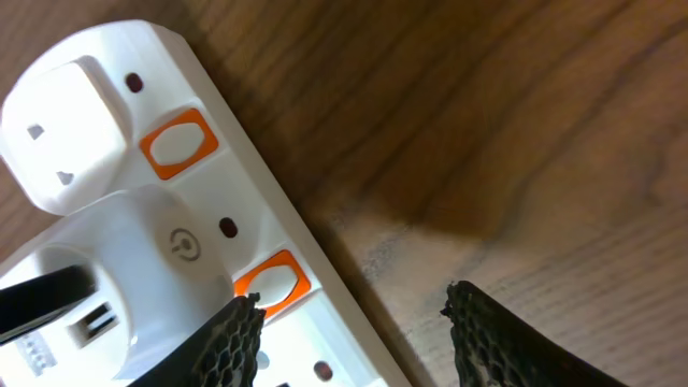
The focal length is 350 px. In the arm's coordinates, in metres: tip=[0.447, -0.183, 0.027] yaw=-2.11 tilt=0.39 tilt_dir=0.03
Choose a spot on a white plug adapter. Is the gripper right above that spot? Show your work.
White plug adapter: at (62, 143)
Where the gripper would land: (360, 279)
Gap right in the image ~ -0.092 m
Gap up in the image ~ 0.049 m
Image right, in the arm's axes = (cos(yaw), sin(yaw)) = (cos(-2.11), sin(-2.11)) = (-0.513, -0.858)
Image up, in the arm's axes = (-sin(yaw), cos(yaw)) = (0.858, -0.513)
Move = gap right * image right + gap up * image up = -0.092 * (-0.513, -0.858) + 0.049 * (0.858, -0.513) = (0.089, 0.054) m
Target = tip + move = (0.447, -0.183) + (0.089, 0.054) = (0.536, -0.129) m
Distance to move = sqrt(0.089**2 + 0.054**2) = 0.104 m
Lined up (within 0.02 m)? 0.104 >= 0.02, so no
